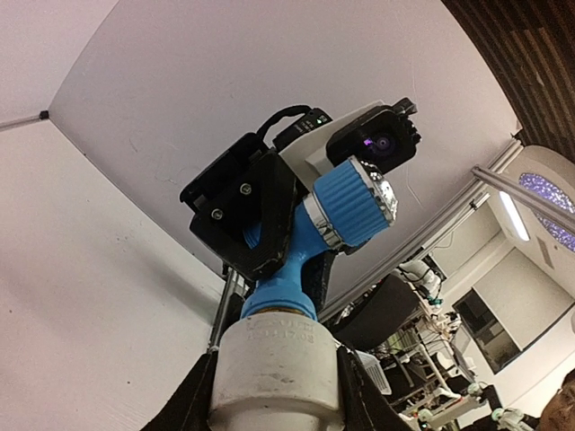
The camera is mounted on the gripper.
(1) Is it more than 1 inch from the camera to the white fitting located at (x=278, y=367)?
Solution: Yes
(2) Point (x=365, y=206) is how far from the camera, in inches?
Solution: Roughly 4.9 inches
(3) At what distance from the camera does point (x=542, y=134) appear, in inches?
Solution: Roughly 77.8 inches
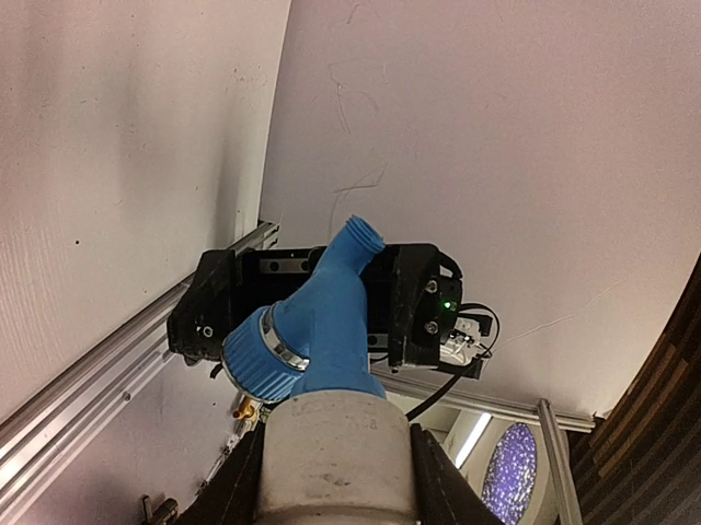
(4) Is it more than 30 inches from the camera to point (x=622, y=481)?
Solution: Yes
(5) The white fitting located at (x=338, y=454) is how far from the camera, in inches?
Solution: Roughly 2.8 inches
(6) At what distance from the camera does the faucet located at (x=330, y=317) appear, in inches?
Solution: Roughly 4.7 inches
